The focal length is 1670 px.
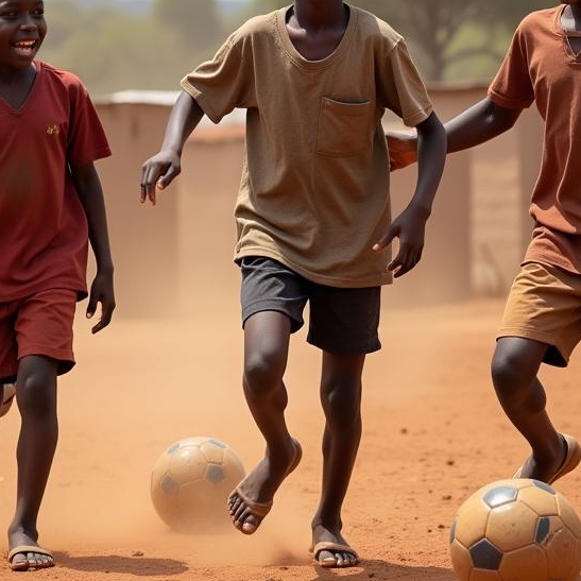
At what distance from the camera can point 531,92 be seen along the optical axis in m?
5.37

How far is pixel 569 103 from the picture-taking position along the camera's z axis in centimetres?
503

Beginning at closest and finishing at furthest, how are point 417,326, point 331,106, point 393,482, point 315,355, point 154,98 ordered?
point 331,106
point 393,482
point 315,355
point 417,326
point 154,98

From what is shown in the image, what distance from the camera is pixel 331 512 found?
5.41 m

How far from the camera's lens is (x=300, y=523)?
6.06 m

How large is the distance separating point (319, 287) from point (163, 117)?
37.0ft

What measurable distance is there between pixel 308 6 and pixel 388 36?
27 cm

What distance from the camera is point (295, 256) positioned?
5175mm

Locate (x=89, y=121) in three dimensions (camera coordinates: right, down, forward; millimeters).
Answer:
(-674, -567, 5593)

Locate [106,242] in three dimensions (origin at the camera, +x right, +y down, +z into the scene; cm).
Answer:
(-61, -16, 555)

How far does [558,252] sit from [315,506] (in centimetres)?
178

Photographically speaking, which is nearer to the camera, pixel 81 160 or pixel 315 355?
pixel 81 160

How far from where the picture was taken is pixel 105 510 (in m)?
6.45

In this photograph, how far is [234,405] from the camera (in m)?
9.51

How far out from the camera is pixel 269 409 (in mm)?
5074

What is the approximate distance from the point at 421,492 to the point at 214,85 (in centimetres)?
219

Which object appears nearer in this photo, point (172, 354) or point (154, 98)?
point (172, 354)

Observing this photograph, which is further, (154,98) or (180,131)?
(154,98)

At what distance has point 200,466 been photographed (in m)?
6.07

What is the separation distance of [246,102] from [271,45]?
216 millimetres

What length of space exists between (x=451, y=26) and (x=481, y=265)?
34.6 m

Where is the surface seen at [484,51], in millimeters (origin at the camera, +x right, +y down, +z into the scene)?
(6359, -7809, 54201)

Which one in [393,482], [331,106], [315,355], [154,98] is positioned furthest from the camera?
[154,98]
